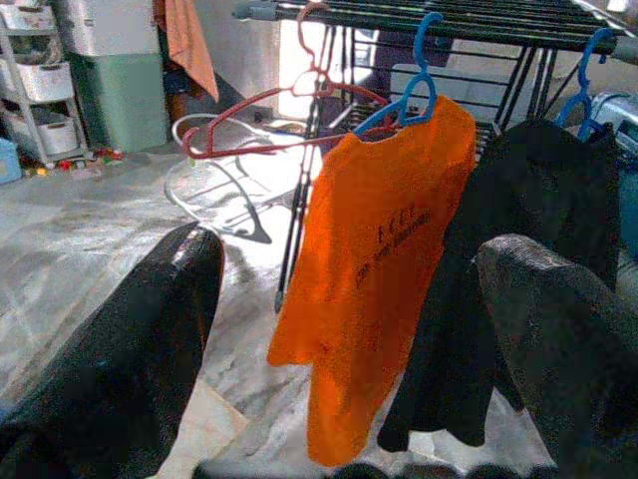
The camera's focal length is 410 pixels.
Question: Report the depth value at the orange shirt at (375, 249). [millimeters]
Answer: Approximately 484 millimeters.

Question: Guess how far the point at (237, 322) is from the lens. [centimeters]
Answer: Its depth is about 113.1 centimeters.

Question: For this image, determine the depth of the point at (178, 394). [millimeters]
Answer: Roughly 77 millimeters.

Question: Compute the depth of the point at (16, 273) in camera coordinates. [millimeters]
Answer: I'd estimate 1206 millimeters.

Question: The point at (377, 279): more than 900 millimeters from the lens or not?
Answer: nope

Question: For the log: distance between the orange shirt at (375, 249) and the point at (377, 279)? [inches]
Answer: Somewhere around 1.8 inches.

